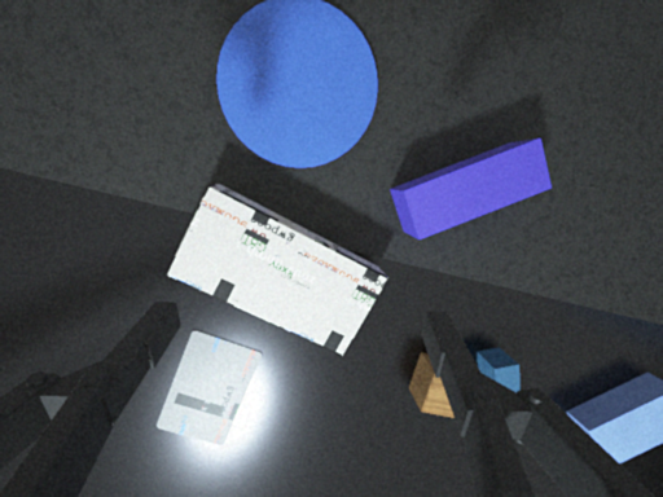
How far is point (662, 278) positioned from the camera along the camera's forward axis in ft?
0.917

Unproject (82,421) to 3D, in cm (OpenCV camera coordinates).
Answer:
(-6.3, 4.4, 8.8)

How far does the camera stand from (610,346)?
29.0cm

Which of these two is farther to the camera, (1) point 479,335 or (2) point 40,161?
(1) point 479,335

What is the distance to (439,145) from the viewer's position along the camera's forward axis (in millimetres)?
241

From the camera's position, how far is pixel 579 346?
28.8 centimetres

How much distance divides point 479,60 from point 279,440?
0.318 meters

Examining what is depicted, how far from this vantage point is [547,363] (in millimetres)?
288

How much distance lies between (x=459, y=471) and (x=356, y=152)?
28.5 centimetres

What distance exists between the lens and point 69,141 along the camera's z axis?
0.218 m

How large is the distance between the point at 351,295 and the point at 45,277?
208 millimetres

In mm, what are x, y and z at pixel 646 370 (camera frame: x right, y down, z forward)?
(273, 106, 299)

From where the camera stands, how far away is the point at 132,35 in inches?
8.26

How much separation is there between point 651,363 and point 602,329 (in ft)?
0.202

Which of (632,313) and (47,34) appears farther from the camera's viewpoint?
(632,313)

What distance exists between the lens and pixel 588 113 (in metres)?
0.246

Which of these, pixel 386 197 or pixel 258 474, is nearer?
pixel 386 197
